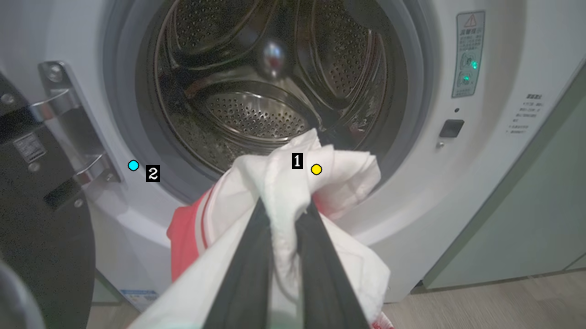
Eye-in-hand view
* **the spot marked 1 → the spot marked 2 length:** 10 inches.
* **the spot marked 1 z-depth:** 3 inches.
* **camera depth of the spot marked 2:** 10 inches.
